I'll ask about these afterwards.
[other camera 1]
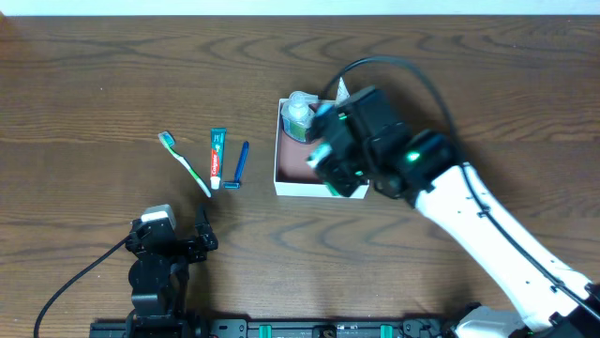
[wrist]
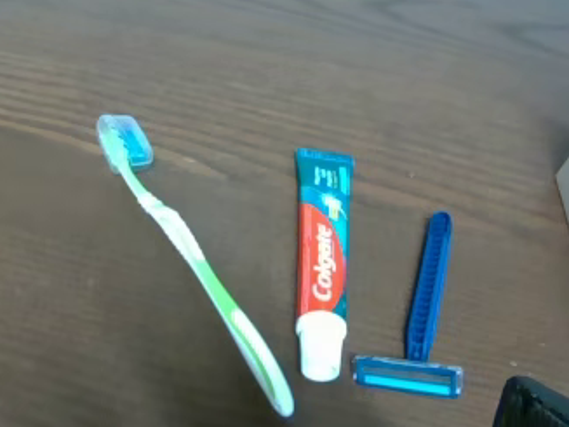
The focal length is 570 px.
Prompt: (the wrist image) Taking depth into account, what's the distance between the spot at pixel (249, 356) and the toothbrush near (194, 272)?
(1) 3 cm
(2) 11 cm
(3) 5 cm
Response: (3)

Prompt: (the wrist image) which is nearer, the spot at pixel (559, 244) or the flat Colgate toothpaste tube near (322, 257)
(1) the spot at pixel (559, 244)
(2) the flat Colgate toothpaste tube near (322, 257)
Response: (2)

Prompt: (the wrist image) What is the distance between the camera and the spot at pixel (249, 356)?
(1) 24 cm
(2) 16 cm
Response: (1)

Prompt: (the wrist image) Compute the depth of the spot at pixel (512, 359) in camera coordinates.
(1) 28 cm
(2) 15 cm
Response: (1)

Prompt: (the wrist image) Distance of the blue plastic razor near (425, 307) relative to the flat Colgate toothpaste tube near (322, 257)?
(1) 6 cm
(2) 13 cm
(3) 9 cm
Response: (1)

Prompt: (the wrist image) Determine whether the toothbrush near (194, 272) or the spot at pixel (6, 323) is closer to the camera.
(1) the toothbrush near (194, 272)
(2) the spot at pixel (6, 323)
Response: (2)

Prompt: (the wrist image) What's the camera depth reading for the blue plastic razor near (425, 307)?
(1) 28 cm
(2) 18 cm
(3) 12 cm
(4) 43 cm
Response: (1)

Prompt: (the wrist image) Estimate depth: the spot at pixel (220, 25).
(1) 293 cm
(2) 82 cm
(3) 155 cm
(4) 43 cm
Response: (4)

